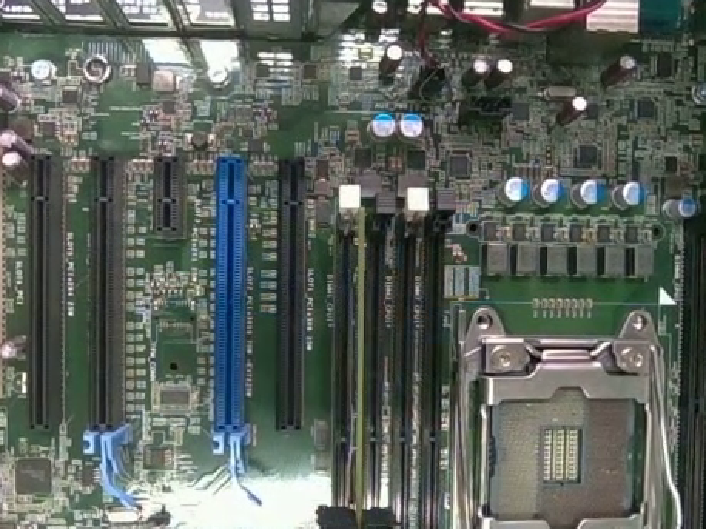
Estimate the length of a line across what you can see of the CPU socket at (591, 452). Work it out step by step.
Actual size ~ 7.7 cm
Opposite edges: (450, 449), (671, 454)
Apparent size = sqrt((671 - 450)**2 + (454 - 449)**2) = 221 px
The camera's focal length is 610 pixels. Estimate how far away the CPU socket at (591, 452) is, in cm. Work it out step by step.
Distance = focal length * actual size / apparent size = 610 * 7.7 / 221 = 21.3 cm
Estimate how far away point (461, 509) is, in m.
0.21
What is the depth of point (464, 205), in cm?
21.1
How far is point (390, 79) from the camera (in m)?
0.21
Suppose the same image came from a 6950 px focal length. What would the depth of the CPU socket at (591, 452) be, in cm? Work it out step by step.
Distance = focal length * actual size / apparent size = 6950 * 7.7 / 221 = 242.1 cm
